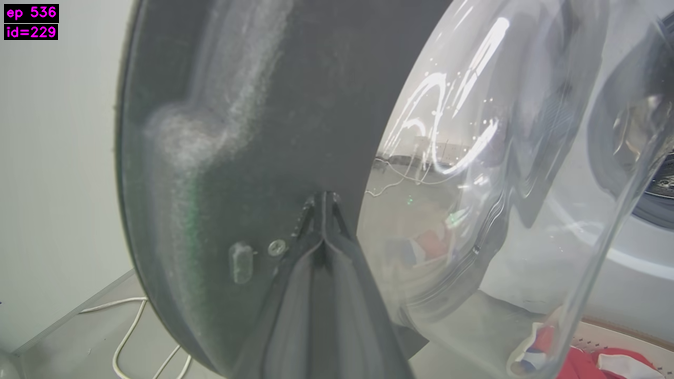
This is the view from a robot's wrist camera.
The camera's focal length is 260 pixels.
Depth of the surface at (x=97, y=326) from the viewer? 25.5 in.
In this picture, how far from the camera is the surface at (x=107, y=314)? 26.6 in.
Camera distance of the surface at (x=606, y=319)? 16.2 in.
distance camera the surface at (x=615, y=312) 16.1 in.
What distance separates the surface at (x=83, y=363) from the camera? 22.2 in.
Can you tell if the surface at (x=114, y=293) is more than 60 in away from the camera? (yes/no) No.
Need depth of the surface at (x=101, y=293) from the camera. 28.4 in.
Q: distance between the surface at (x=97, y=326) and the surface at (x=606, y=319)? 44.3 in.
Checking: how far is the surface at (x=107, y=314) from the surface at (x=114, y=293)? 2.6 in.
